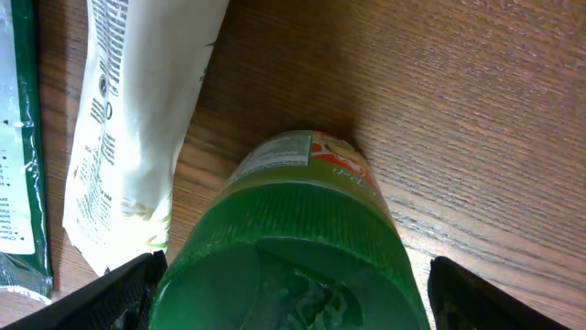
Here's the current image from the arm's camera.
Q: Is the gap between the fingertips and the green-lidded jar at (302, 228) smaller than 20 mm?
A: nope
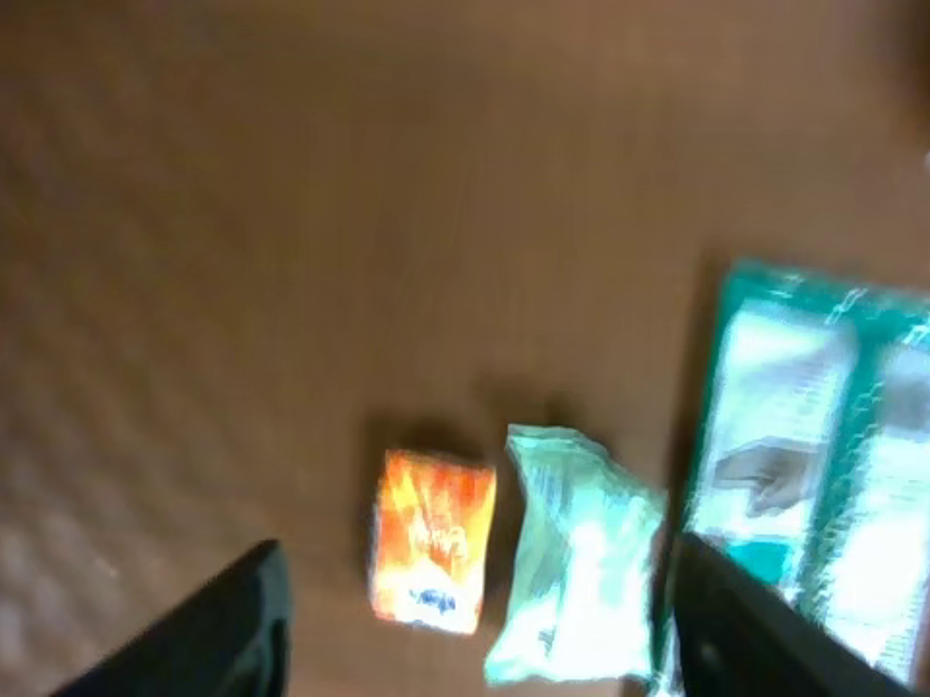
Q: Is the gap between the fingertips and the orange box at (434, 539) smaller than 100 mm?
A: nope
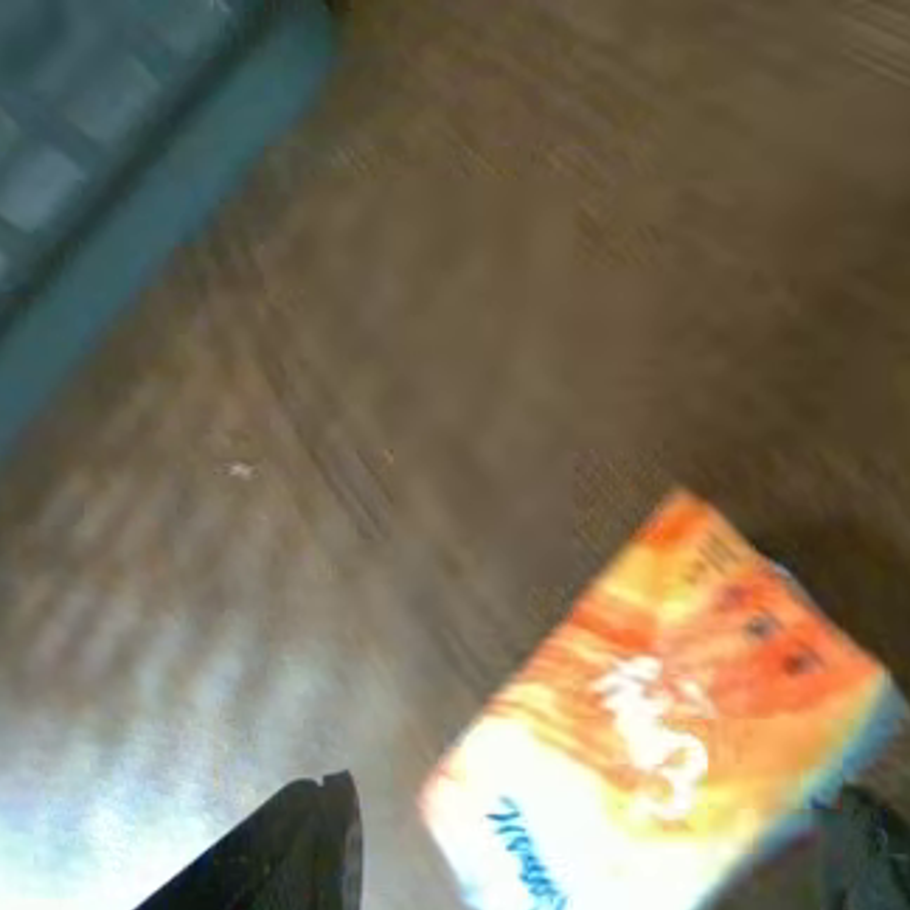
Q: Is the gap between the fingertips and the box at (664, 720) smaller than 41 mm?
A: nope
